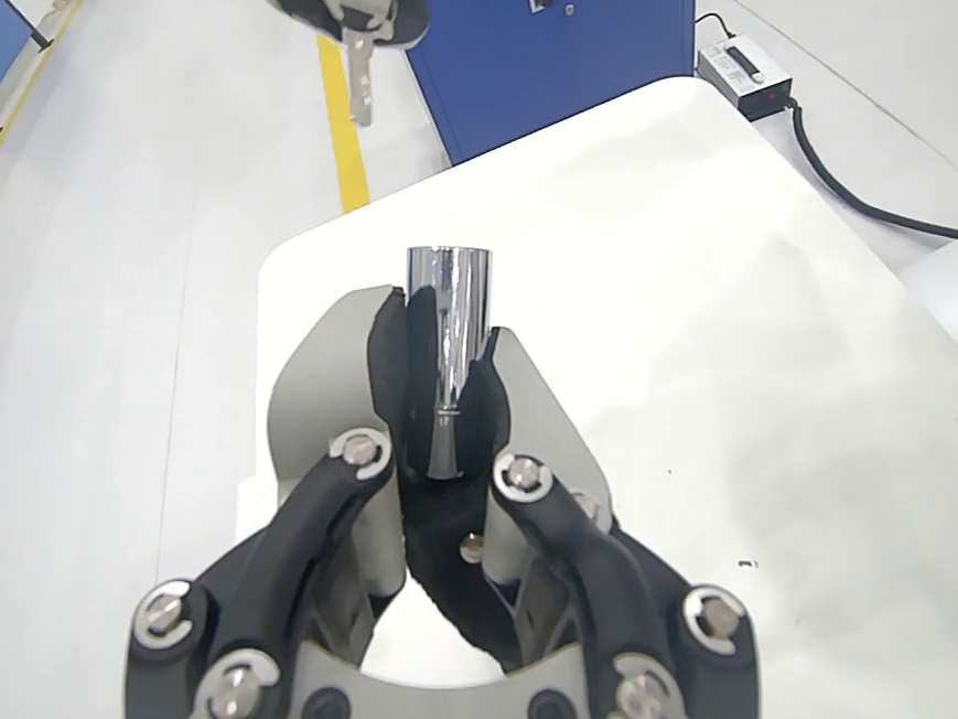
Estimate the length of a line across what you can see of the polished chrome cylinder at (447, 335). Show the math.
Physical span ~ 5.0 cm
Edges: (445, 478), (449, 247)
Apparent span = sqrt((449 - 445)**2 + (478 - 247)**2) = 231 px
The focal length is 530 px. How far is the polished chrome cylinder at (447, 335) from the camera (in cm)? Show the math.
Distance = focal length * physical span / apparent span = 530 * 5.0 / 231 = 11.5 cm
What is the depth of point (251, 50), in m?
2.607
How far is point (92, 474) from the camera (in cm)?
146.9
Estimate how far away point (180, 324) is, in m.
1.680
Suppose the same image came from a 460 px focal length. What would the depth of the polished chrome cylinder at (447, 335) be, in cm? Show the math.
Distance = focal length * physical span / apparent span = 460 * 5.0 / 231 = 10.0 cm
